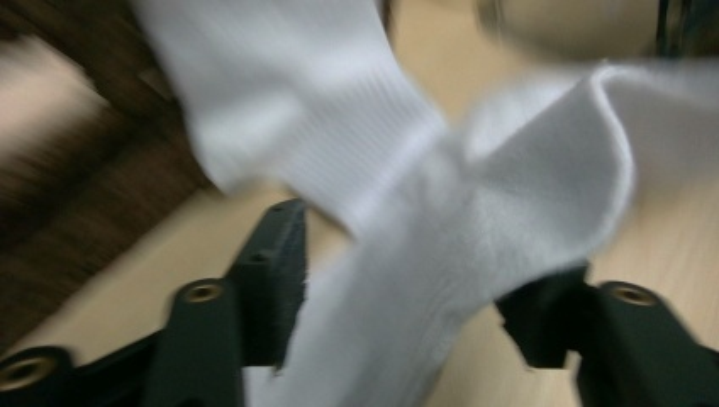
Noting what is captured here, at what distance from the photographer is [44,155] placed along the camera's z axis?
99mm

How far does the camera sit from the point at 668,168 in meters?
0.16

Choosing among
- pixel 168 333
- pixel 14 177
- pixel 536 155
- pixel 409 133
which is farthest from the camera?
pixel 409 133

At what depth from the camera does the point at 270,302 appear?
2.77 inches

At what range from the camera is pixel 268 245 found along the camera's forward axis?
7.9cm

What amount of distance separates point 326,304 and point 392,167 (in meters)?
0.07

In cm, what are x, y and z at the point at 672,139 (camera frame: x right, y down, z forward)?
(13.0, -2.7, 15.2)

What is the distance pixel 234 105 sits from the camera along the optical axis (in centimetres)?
14.9

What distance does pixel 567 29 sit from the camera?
23.2 centimetres

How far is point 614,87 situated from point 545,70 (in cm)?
7.4

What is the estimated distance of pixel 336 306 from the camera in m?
0.13

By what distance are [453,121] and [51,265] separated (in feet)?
0.58

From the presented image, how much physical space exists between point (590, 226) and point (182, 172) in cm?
13.9

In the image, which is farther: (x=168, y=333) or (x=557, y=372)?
(x=557, y=372)

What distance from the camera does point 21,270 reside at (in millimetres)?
112

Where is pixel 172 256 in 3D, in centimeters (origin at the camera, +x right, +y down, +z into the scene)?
(-7.5, 2.1, 14.6)

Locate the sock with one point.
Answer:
(441, 221)

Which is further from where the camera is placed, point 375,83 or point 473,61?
point 473,61
